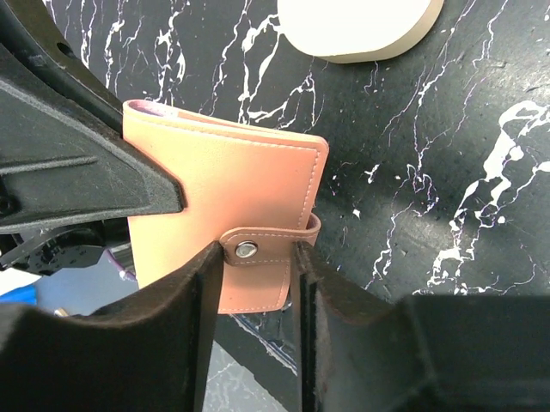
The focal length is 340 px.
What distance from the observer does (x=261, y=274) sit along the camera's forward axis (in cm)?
15.1

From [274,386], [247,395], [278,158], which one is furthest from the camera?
[247,395]

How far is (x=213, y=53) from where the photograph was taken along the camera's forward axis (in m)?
0.32

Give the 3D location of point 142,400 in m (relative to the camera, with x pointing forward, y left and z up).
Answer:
(0.063, 0.025, -0.036)

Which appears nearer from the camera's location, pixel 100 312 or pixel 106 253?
pixel 100 312

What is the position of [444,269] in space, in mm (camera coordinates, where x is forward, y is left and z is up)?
(244, -123, -44)

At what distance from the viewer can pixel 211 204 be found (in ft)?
0.43

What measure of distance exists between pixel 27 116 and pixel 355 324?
133mm

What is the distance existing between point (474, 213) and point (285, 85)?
0.18 m

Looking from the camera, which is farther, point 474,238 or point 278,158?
point 474,238

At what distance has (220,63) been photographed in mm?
318

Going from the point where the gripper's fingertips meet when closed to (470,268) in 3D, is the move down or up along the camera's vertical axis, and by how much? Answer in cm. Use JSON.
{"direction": "down", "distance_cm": 2.5}

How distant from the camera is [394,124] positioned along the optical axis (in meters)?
0.24

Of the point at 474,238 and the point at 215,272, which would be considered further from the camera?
the point at 474,238

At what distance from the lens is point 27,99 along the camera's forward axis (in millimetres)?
114

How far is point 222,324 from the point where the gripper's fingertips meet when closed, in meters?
0.27

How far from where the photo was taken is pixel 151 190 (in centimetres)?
12.7

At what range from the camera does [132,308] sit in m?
0.08

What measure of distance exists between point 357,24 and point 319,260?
0.17m

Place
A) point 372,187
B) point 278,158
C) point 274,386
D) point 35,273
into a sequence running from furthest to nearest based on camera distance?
1. point 274,386
2. point 35,273
3. point 372,187
4. point 278,158

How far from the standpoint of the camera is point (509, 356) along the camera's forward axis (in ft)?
0.10

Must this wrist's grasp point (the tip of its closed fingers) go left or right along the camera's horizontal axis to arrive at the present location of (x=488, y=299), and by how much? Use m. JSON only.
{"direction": "right", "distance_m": 0.030}

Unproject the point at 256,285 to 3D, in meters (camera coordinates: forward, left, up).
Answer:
(0.155, 0.009, -0.035)

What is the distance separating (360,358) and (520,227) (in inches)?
8.55

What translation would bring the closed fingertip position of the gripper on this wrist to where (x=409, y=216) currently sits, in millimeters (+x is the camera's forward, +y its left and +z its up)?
(102, -108, 11)

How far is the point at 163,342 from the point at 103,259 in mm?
496

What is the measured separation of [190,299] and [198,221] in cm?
5.2
